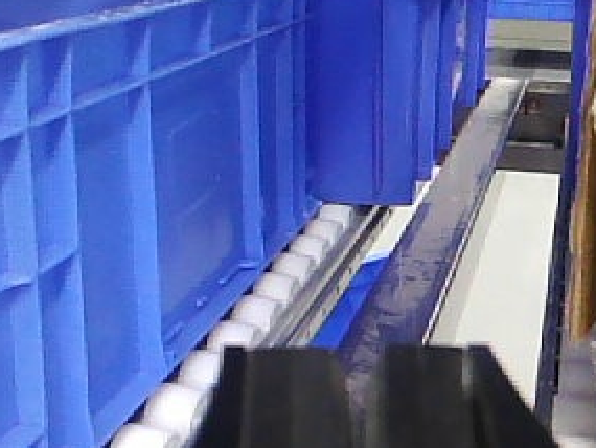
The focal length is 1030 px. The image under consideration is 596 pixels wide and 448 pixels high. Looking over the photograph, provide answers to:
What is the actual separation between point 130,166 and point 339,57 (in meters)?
0.286

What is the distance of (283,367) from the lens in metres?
0.109

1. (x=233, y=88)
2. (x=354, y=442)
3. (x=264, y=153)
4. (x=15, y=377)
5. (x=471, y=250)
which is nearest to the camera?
(x=354, y=442)

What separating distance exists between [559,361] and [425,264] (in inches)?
3.26

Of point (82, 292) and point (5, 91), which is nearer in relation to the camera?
point (5, 91)

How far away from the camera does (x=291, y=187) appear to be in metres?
0.633

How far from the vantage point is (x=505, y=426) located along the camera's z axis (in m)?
0.099

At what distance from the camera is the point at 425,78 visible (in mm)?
694

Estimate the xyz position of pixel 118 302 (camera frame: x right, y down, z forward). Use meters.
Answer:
(-0.069, 0.030, 0.413)

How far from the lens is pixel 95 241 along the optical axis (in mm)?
387

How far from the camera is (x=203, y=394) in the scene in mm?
468

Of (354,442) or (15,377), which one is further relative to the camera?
(15,377)

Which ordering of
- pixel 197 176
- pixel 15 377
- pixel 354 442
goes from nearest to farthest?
pixel 354 442, pixel 15 377, pixel 197 176

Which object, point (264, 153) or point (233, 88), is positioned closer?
point (233, 88)

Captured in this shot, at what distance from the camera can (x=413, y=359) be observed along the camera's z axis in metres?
0.111

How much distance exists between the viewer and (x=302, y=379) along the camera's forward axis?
0.350 feet

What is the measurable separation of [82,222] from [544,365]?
0.255m

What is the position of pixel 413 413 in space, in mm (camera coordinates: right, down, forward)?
(11, 18, 102)

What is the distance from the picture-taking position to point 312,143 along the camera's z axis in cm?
69.2

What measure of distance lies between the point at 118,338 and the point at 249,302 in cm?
13.9

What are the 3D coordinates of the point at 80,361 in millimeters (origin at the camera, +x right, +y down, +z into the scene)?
(-75, 47, 375)

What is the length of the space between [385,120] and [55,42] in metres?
0.373

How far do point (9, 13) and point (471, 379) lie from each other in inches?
25.25
